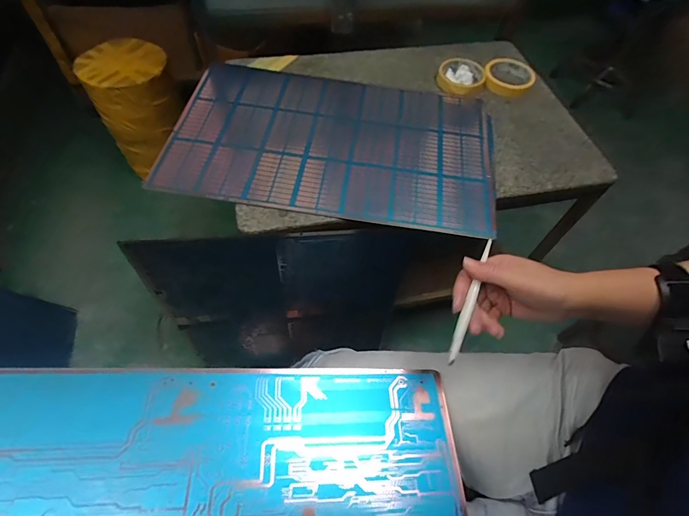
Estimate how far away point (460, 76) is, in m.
0.718
